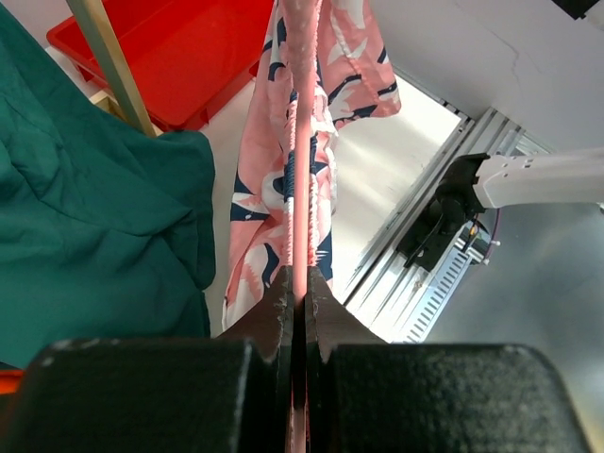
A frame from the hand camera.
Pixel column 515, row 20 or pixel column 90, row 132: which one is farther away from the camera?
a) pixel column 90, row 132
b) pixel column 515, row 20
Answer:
b)
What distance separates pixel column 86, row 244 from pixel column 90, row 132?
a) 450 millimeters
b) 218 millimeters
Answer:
b)
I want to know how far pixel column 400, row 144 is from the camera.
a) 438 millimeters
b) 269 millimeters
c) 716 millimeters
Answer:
c)
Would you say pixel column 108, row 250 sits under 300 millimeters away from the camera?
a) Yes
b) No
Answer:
b)
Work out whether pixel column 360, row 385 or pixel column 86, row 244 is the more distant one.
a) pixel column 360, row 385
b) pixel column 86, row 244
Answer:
b)
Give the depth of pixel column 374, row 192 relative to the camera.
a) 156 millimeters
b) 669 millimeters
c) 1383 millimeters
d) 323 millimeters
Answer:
b)
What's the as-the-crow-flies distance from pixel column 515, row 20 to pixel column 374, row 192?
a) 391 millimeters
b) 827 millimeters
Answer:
a)
